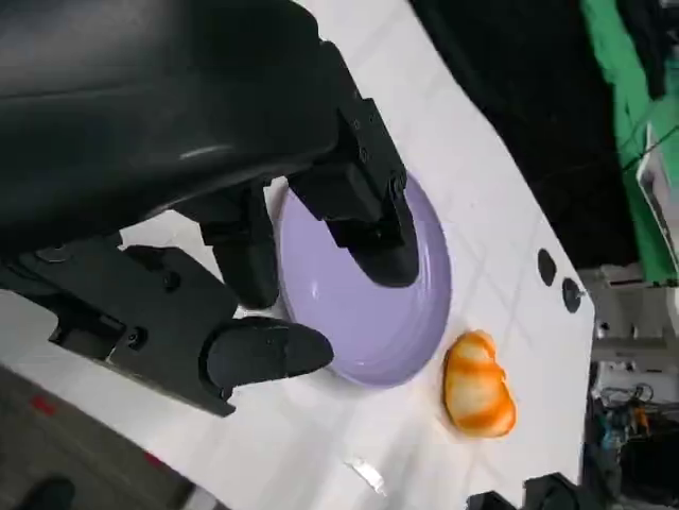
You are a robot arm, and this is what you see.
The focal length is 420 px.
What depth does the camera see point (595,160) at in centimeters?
80
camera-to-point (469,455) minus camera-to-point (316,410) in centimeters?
11
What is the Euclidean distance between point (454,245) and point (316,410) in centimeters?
25
